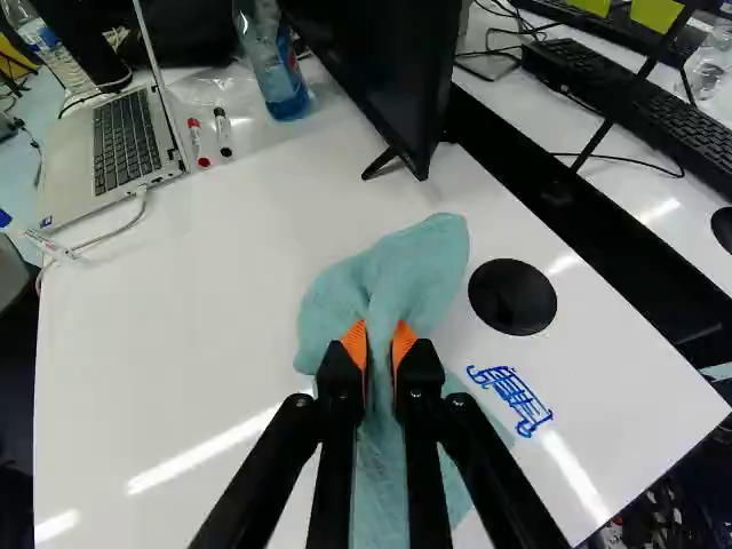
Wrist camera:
Operator: Tell me how far into the scene the monitor @ 384,68 sits, measured from the camera. (Unit: cm)
Robot: 27.4
Operator: What distance is the black disc @ 512,296 from the camera at (cm)?
Robot: 28.4
Operator: For this image, determine the depth of pixel 160,168. (Unit: cm)
Robot: 39.8
Operator: Given pixel 579,475 and the white table @ 206,310, return the one farther from the camera.
Robot: white table @ 206,310
Operator: How far is the monitor @ 384,68 from pixel 550,41 (cm)?
Robot: 40.1
Operator: Distance from camera to pixel 550,41 minus distance to pixel 612,461: what is it (cm)?
Robot: 24.6
Operator: Estimate how far the black disc @ 512,296 lies from pixel 160,168 in the physical scene. (Unit: cm)
Robot: 50.8
